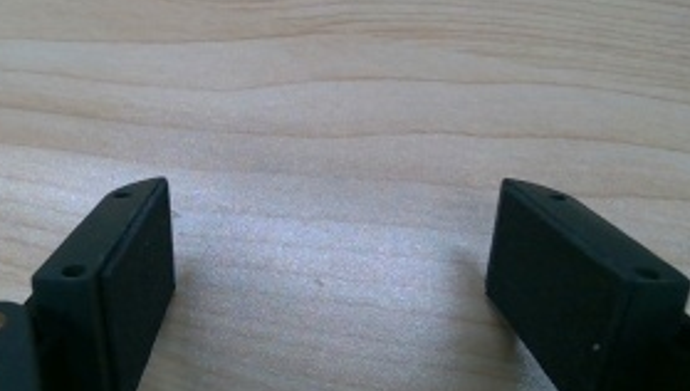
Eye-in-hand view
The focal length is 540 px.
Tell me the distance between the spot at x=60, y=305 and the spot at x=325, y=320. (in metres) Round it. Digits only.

0.05

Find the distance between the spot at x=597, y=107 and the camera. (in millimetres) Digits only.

134

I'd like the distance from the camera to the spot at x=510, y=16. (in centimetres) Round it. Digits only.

15

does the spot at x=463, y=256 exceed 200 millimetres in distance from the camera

no

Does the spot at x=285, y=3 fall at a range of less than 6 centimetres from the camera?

no

